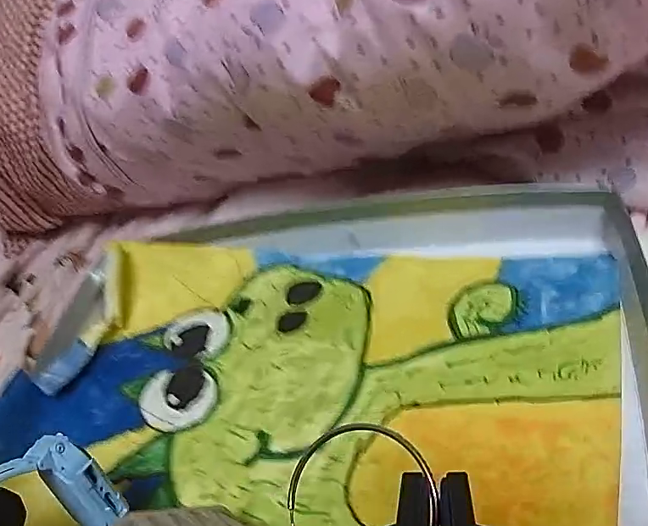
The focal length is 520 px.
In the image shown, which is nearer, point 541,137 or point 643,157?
point 643,157

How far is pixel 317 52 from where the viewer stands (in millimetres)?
257

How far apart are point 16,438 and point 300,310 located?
7.81 inches

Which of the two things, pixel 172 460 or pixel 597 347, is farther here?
pixel 172 460

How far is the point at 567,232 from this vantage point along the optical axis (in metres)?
0.266

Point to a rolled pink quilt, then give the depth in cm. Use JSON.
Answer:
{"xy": [524, 20], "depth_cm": 20.6}

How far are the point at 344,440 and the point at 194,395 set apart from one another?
9.8 centimetres

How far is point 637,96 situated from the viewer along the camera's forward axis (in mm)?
269

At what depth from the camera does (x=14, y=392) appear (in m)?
0.282

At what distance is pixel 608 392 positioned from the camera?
19.6 centimetres

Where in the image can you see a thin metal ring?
(293, 486)

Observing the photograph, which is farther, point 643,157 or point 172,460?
point 643,157

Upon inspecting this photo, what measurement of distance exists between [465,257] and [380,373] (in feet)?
0.285

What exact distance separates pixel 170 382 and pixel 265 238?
0.350 feet

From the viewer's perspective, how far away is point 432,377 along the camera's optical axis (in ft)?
0.767

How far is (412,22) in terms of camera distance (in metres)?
0.225

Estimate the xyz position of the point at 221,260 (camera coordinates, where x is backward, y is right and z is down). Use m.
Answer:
(-0.343, -0.068, -0.003)

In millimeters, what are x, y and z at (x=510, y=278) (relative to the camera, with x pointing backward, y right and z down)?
(-264, 98, 7)

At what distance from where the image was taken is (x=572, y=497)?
0.169m
